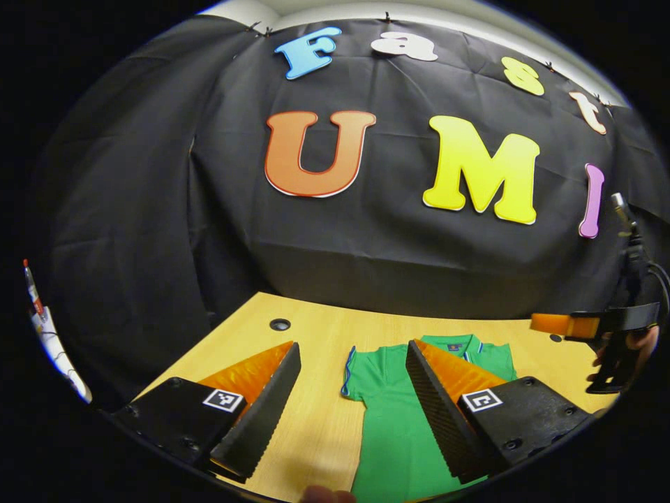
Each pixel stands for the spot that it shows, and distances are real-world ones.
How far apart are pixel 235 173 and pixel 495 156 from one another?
69.7 centimetres

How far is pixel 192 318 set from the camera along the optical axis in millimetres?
582

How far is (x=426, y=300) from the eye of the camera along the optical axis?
1.803 ft

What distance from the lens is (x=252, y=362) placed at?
111 mm

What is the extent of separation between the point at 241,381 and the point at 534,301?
0.769 meters

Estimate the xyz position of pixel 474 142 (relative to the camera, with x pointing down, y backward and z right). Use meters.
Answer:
(-0.320, -0.421, 0.345)

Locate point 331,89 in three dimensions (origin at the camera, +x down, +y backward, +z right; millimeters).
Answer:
(-532, -482, -27)

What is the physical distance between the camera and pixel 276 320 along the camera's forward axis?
1.639ft

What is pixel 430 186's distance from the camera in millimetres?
480

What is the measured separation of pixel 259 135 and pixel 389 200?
0.426 metres

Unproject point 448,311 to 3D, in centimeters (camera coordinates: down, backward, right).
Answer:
(19.4, -54.8, 31.6)

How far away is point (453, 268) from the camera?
0.504 metres

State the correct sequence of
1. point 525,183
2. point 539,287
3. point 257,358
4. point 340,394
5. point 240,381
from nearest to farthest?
1. point 240,381
2. point 257,358
3. point 340,394
4. point 525,183
5. point 539,287

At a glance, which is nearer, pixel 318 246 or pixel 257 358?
pixel 257 358

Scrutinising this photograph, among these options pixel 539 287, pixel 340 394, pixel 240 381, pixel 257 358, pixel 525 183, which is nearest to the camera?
pixel 240 381

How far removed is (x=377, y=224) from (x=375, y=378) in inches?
15.20

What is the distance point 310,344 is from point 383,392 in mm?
190

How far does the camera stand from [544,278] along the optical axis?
43.5cm

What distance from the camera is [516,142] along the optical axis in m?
0.381

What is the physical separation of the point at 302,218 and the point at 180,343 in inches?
23.70

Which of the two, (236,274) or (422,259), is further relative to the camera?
(236,274)

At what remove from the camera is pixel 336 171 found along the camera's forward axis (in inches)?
20.63

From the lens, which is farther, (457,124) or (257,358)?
(457,124)
